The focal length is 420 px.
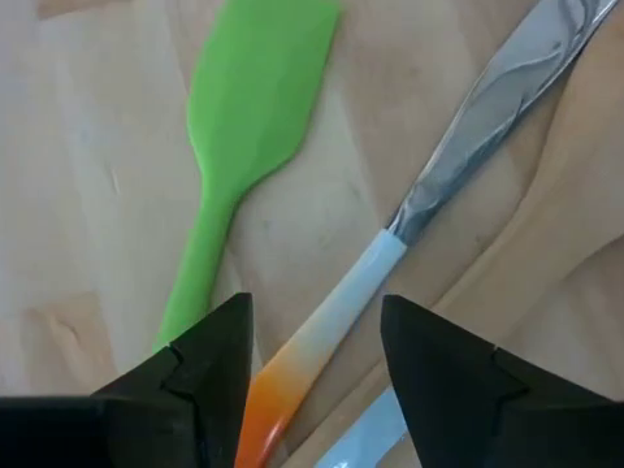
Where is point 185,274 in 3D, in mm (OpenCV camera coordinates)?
(-39, 13, 126)

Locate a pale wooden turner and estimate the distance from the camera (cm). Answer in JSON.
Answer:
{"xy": [589, 234], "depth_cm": 13.4}

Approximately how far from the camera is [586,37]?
0.465 feet

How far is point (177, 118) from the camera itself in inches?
5.32

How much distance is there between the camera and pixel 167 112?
13.5cm

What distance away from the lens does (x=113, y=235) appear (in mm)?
130

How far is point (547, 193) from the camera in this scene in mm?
136

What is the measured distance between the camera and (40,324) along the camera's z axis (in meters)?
0.126

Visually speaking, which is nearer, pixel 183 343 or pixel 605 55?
pixel 183 343

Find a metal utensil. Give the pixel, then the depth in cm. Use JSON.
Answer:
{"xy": [373, 265], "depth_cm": 13.1}

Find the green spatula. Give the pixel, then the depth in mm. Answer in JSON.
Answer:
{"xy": [238, 143], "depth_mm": 131}

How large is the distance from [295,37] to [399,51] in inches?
1.36

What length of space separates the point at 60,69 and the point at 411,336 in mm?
139

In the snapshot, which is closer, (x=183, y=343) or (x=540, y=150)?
(x=183, y=343)

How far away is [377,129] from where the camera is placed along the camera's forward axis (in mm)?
137

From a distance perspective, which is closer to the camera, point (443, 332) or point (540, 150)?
point (443, 332)

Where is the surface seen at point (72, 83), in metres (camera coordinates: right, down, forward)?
(-0.081, -0.051, 0.135)

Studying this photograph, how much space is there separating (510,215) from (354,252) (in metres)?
0.050

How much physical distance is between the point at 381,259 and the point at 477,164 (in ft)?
0.142

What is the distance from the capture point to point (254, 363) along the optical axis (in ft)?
0.417
